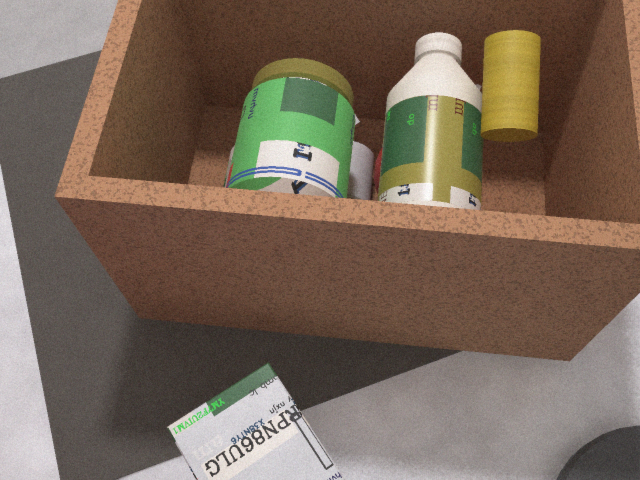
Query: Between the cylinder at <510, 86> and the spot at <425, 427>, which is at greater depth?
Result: spot at <425, 427>
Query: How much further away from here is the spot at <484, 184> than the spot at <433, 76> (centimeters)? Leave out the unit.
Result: 12.4
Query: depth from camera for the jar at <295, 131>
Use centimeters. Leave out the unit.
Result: 39.3
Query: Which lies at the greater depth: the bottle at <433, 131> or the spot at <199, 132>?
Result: spot at <199, 132>
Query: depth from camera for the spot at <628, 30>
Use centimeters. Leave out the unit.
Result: 38.7
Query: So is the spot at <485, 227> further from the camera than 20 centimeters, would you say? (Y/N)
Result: Y
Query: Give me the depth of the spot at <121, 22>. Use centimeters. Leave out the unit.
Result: 39.6
